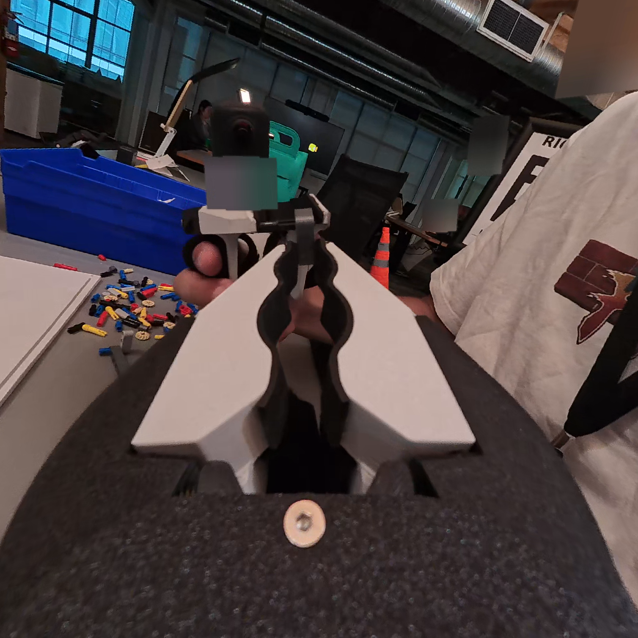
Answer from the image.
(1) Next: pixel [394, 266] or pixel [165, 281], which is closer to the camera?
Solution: Pretty sure it's pixel [165, 281].
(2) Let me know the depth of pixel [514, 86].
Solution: Around 436.6 cm.
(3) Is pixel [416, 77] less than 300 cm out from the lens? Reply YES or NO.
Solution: NO
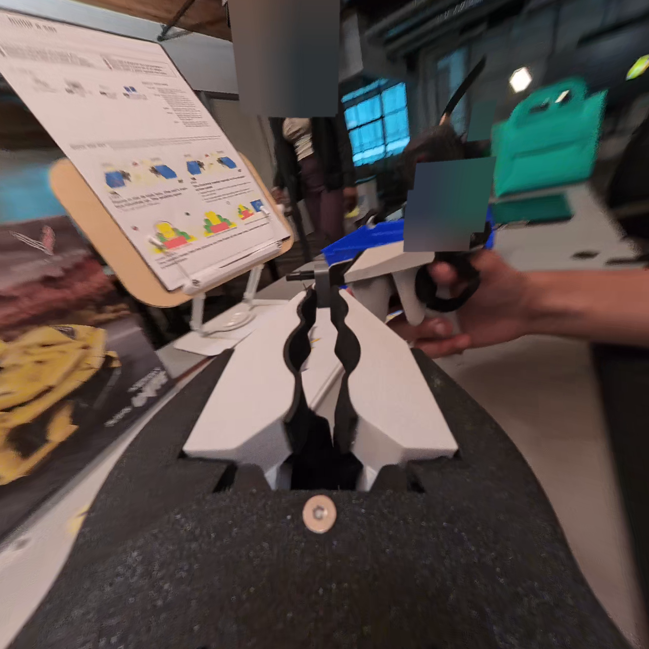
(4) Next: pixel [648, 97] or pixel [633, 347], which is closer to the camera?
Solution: Pretty sure it's pixel [633, 347].
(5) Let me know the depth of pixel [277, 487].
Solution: Around 18.9 cm.
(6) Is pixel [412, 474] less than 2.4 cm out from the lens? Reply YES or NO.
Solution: NO
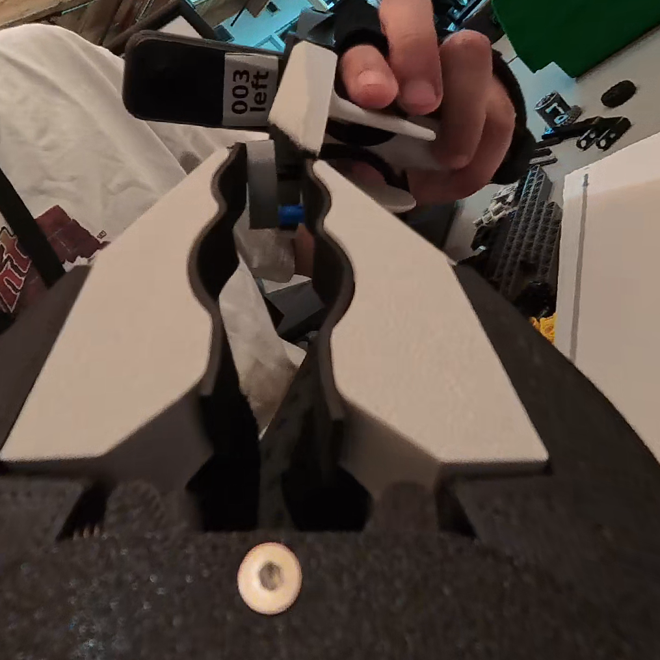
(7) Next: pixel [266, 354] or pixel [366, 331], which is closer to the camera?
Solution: Pretty sure it's pixel [366, 331].
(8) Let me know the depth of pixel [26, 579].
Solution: Around 5.3 cm.
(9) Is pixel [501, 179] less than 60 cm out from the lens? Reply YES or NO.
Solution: YES
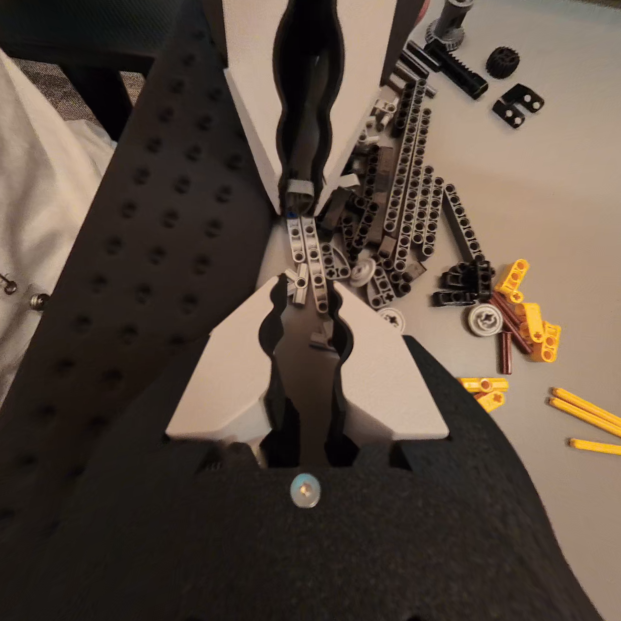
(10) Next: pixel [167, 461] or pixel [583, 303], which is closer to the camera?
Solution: Pretty sure it's pixel [167, 461].
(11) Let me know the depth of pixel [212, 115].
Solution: Around 15.6 cm.
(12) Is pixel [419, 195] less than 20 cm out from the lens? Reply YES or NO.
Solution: YES
